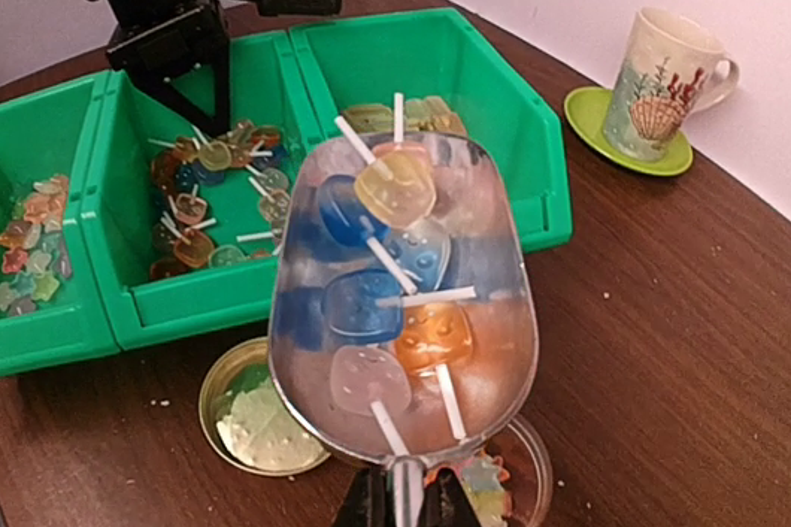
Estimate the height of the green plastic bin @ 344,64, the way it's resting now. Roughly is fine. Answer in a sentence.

It stands 14 cm high.

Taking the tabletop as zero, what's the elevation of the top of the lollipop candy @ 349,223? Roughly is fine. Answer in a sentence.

It reaches 19 cm.

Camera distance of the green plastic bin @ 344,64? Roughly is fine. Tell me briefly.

Somewhere near 34 cm.

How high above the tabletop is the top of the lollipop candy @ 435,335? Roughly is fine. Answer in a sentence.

It reaches 18 cm.

